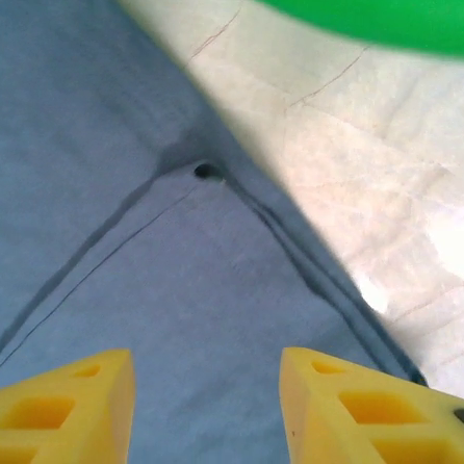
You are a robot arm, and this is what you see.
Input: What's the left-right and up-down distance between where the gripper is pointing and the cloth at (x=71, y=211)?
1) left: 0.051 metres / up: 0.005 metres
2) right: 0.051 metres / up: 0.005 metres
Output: 1
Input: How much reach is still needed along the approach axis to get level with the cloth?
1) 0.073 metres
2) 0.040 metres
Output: 1
